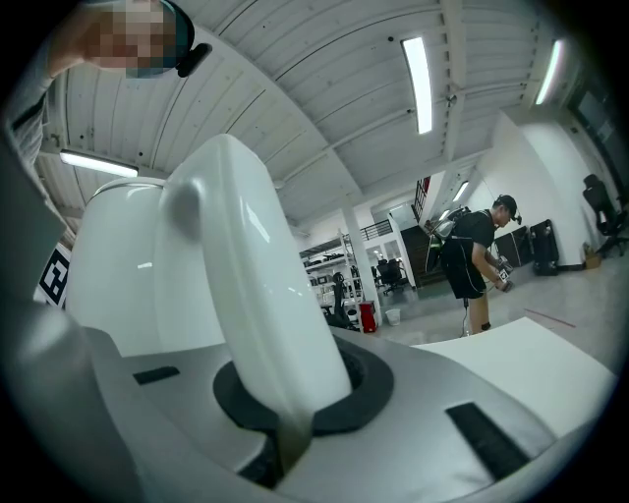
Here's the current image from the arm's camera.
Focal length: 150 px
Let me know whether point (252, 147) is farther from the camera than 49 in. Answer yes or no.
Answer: yes
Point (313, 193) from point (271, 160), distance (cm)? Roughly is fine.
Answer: approximately 115 cm
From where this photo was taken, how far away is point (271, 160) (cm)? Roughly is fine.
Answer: approximately 194 cm
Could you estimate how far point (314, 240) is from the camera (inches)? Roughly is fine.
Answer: approximately 229 in
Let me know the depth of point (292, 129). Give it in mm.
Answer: approximately 1516 mm
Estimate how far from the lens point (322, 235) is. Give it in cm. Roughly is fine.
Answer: approximately 589 cm
